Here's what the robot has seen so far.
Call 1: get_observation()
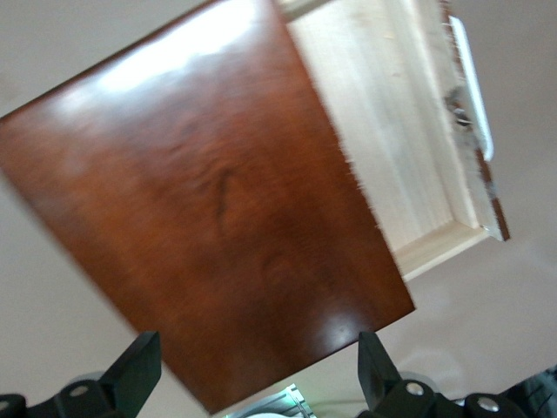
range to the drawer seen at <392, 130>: 0.389 meters
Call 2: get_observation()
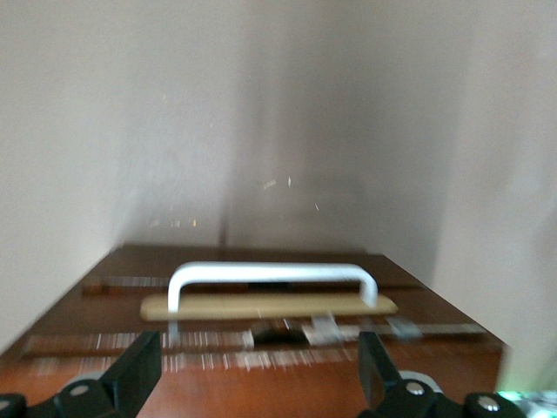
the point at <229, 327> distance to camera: 0.235 meters
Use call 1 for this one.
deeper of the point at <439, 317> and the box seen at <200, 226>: the point at <439, 317>
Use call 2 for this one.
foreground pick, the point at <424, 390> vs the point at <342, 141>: the point at <424, 390>
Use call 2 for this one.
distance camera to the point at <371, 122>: 0.415 meters
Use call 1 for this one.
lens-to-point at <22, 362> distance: 0.546 meters
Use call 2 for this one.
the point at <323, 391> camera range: 0.230 meters
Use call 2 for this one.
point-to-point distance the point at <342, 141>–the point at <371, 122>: 0.043 meters
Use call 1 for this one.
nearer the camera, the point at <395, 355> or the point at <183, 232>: the point at <183, 232>
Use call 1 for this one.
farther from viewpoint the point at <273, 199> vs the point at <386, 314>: the point at <386, 314>
